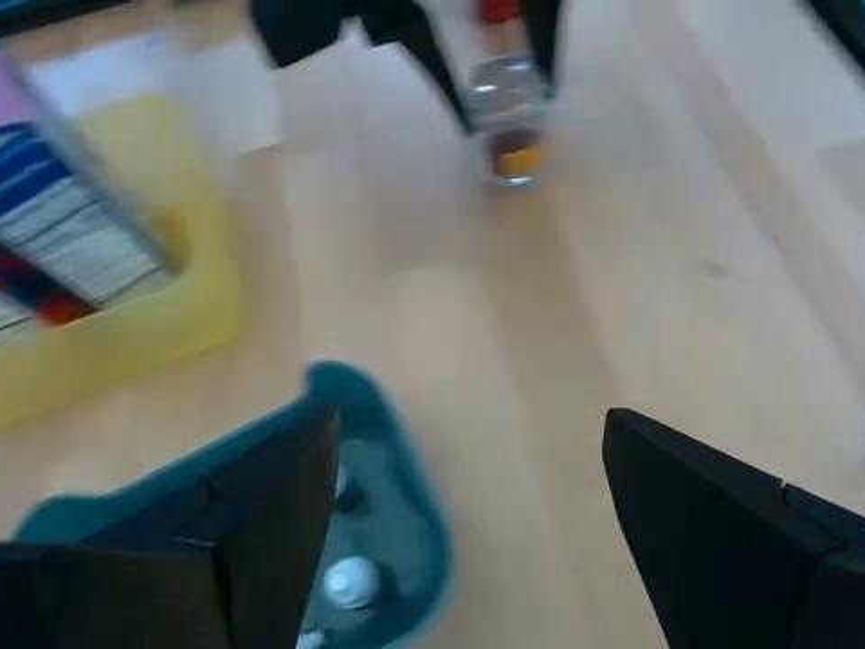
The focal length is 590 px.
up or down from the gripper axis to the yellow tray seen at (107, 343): down
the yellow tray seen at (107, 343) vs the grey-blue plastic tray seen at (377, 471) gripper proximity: the grey-blue plastic tray
